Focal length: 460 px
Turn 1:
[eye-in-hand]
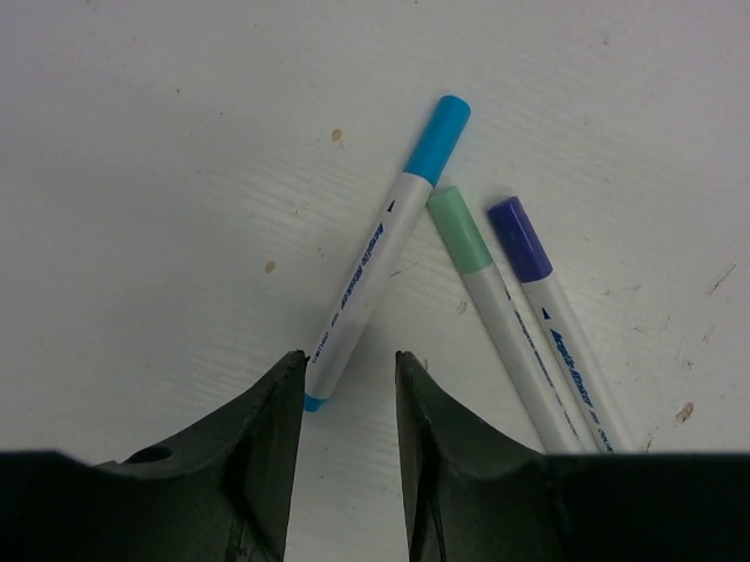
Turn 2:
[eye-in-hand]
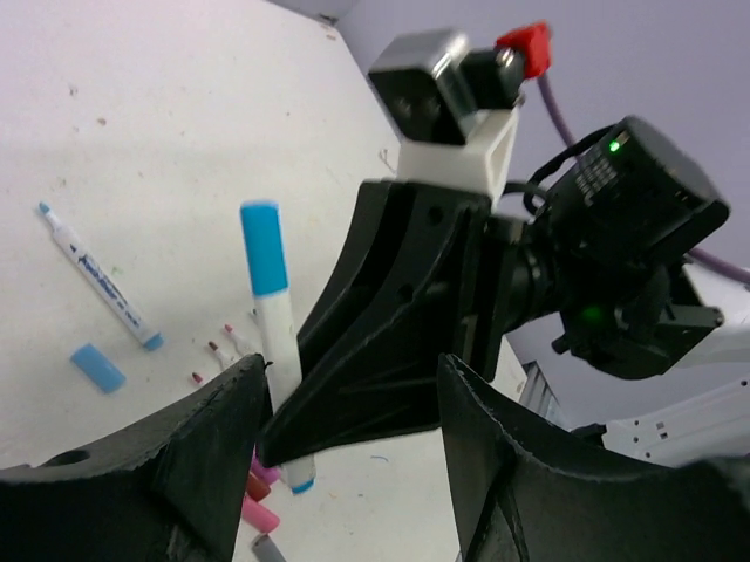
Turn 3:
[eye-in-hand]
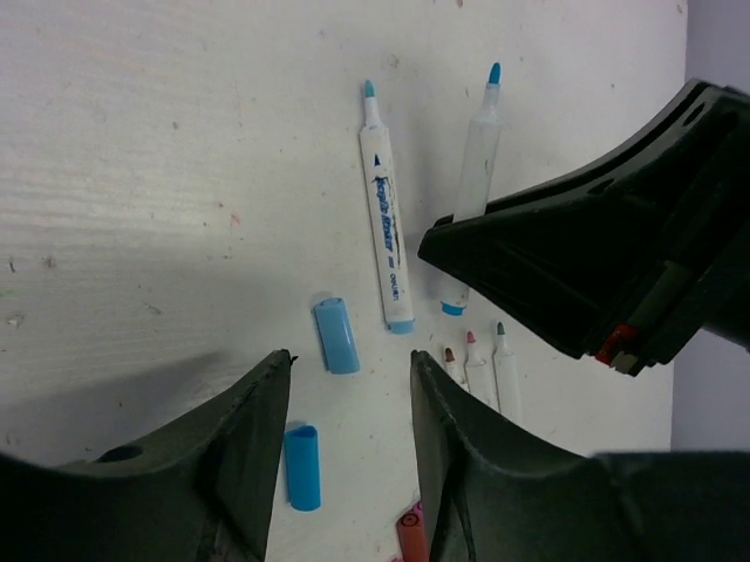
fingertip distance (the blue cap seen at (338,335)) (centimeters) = 3.8
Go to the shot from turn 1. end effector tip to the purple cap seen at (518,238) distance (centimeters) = 7.1
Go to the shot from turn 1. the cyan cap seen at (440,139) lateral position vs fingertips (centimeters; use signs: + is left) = -2.9
